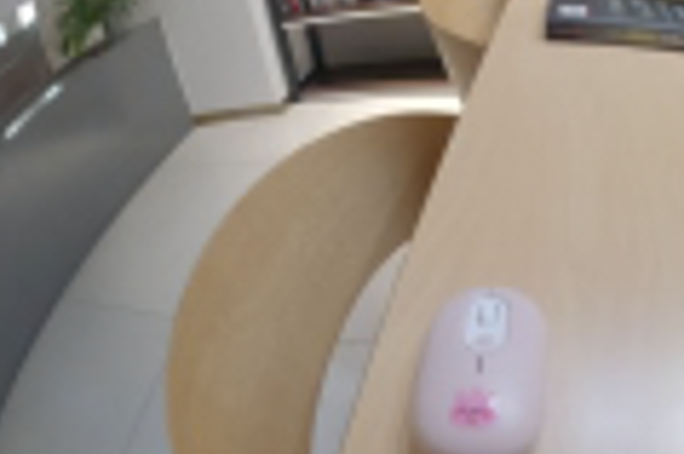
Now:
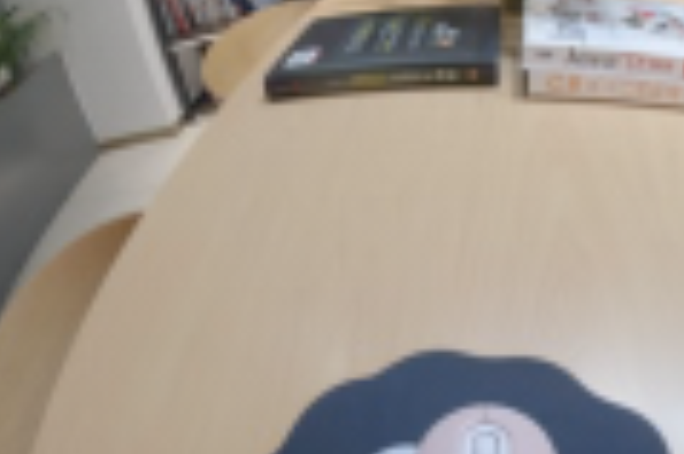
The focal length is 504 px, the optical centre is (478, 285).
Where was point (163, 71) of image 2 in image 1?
[273, 48]
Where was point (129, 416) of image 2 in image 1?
[558, 245]
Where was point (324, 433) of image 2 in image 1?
out of view
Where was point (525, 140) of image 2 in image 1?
out of view
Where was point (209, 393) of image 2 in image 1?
[647, 225]
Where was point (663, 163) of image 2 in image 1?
out of view
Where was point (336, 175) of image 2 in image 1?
[660, 97]
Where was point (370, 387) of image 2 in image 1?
out of view
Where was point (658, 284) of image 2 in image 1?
out of view
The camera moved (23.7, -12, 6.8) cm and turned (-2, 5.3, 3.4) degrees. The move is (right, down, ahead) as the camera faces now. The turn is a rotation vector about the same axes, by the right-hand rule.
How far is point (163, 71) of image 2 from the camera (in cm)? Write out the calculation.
Match in image 1: (273, 48)
Lens distortion: too large to triangulate
Estimated depth: about 178.3 cm
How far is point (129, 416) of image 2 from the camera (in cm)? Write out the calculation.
Match in image 1: (558, 245)
Lens distortion: too large to triangulate
Estimated depth: about 25.0 cm
